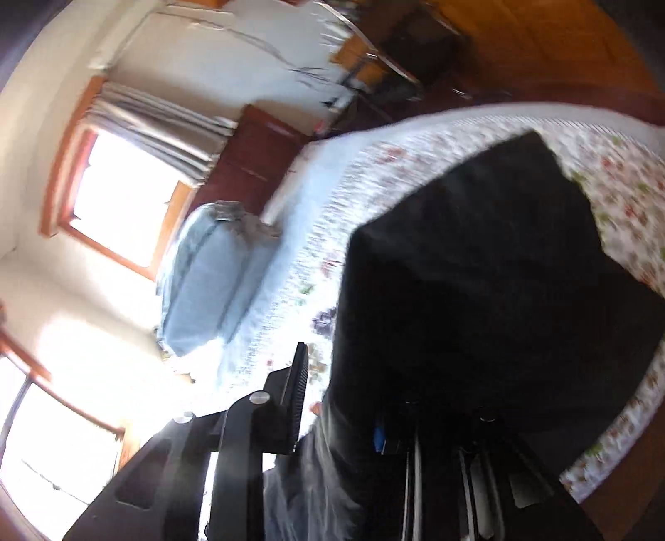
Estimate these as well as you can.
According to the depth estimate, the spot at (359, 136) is 0.76 m from the camera.
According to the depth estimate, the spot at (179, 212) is 1.70 m from the camera.
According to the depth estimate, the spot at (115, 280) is 1.74 m from the camera.
